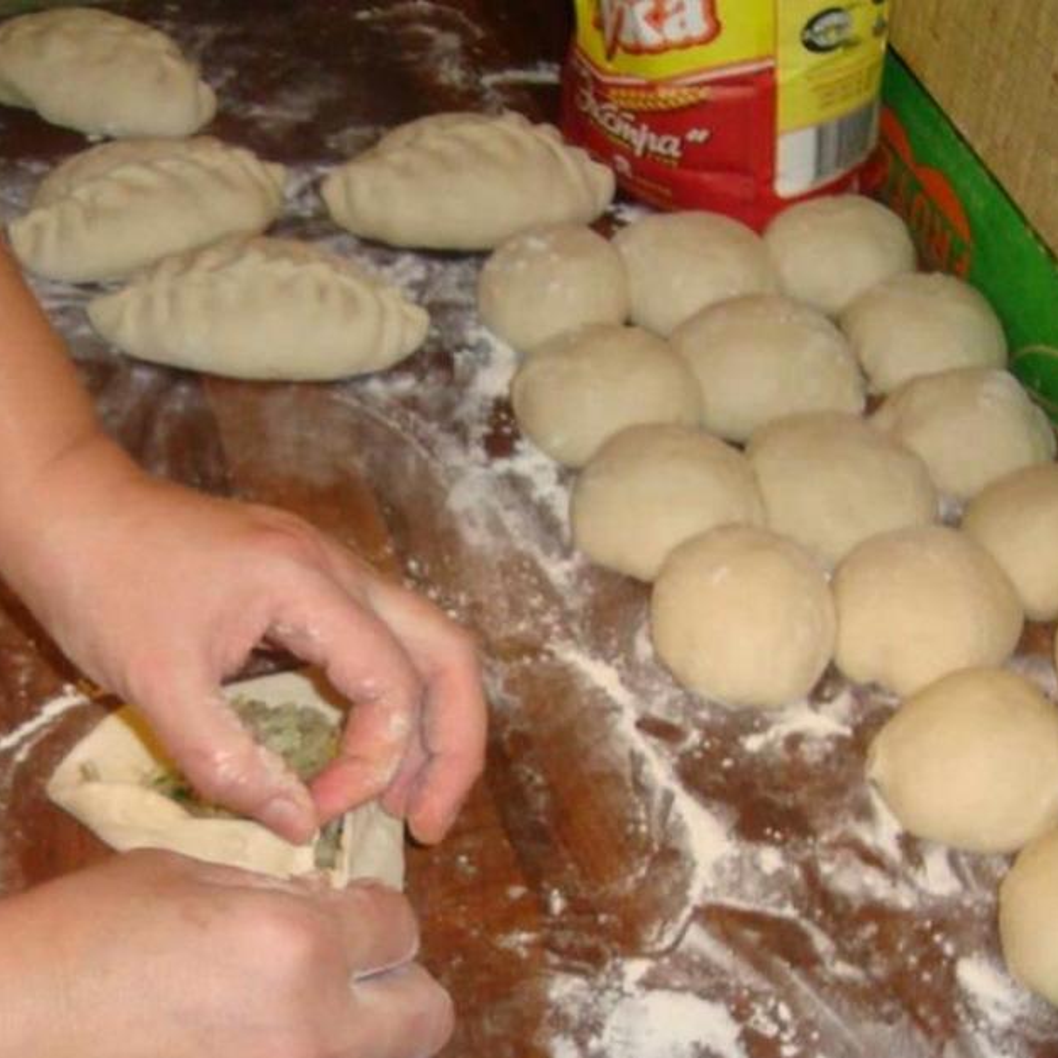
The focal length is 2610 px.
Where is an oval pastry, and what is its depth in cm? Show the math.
Pixel: (202, 832)
Edges: (60, 767), (398, 828)
Size in the image = sqrt((398 - 60)**2 + (828 - 767)**2) = 343 px
Physical size ~ 10.2 cm
Distance = focal length * physical size / size in the image = 2610 * 10.2 / 343 = 77.6 cm
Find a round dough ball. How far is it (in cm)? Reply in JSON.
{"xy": [979, 760], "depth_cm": 77.7}
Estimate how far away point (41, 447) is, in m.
0.69
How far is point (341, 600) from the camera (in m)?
0.67
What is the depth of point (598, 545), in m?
0.85
